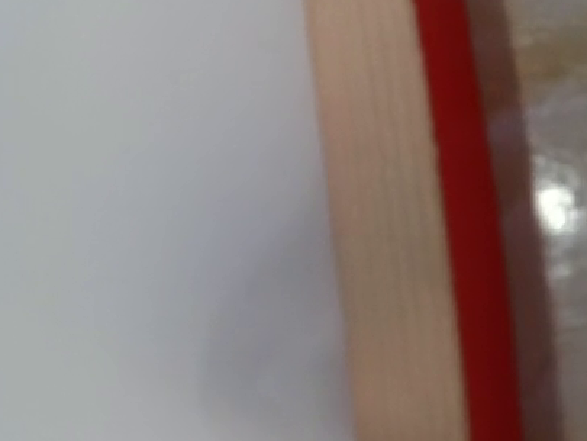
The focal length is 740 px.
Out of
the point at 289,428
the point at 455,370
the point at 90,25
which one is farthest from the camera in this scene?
the point at 90,25

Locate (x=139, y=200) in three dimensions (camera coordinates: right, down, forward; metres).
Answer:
(-0.029, -0.004, 0.139)

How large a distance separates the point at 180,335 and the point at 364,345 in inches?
1.89

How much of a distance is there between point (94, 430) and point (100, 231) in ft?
0.135

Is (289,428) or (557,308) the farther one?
(289,428)

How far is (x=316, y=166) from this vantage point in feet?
0.383

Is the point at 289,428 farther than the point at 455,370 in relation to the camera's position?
Yes

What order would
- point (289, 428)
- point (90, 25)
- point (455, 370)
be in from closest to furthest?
1. point (455, 370)
2. point (289, 428)
3. point (90, 25)

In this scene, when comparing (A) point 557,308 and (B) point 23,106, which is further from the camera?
(B) point 23,106

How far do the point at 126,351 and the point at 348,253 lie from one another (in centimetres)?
6.3

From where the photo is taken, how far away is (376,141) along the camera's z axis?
0.094 metres

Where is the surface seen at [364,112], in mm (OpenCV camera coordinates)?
(9, -14, 95)

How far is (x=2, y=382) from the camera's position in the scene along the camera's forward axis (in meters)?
0.166

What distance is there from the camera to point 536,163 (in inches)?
3.82

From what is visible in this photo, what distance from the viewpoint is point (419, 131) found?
9.1 cm

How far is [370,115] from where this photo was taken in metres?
0.095

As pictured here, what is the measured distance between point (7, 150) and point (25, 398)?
0.058 meters

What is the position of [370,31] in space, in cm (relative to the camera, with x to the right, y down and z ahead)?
(1.0, -2.5, 9.5)

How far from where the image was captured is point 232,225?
0.126m

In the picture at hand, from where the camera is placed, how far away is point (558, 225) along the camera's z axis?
9.5 centimetres

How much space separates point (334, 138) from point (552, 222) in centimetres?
3.1

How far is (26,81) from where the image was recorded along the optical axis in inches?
6.41

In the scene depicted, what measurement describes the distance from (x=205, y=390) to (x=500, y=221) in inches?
2.38
